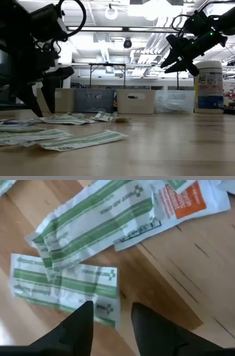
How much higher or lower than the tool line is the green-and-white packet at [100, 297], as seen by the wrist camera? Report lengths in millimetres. up: 4 mm
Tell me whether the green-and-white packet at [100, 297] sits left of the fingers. yes
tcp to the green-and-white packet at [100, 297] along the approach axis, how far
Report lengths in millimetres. 10 mm
